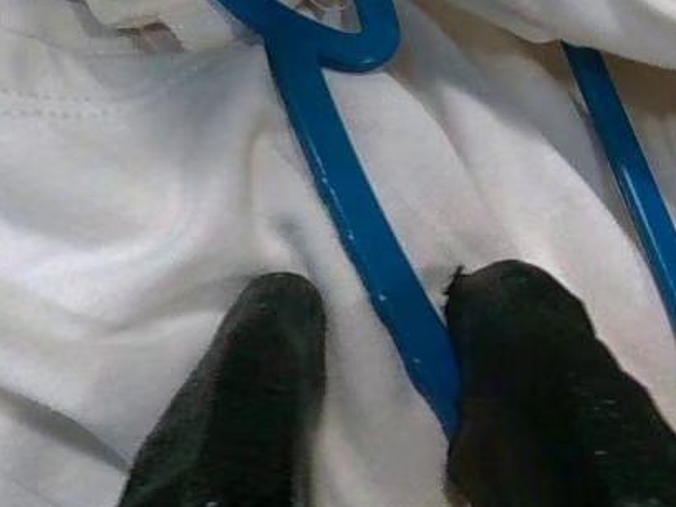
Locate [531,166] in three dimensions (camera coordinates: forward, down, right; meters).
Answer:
(0.124, -0.016, 0.036)

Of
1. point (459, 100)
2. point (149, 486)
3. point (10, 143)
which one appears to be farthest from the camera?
point (459, 100)

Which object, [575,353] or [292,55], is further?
[292,55]

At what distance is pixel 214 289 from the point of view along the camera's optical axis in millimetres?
103

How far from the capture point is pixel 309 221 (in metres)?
0.108

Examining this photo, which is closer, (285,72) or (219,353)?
(219,353)

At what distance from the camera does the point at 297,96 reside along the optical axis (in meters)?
0.112

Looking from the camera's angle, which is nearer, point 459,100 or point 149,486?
point 149,486

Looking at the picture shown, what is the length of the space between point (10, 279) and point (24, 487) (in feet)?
0.093

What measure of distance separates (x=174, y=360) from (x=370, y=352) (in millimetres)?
29

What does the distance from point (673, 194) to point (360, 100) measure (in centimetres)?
6.7

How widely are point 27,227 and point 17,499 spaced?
3.8 centimetres

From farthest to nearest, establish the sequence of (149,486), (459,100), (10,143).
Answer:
(459,100)
(10,143)
(149,486)

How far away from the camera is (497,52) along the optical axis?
0.135 metres

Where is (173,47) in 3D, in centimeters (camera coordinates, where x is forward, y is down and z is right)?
(11.8, -3.7, -3.0)

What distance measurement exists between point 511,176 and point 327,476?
64mm

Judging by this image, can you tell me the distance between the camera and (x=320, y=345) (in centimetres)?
9.4

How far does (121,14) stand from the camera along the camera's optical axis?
0.372ft

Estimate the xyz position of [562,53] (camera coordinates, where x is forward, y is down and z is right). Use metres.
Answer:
(0.139, -0.042, 0.047)

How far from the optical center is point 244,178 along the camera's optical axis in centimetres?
10.7

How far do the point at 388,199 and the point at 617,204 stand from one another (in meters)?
0.052

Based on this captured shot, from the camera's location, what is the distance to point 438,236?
0.367 feet

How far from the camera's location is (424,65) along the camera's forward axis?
0.420ft
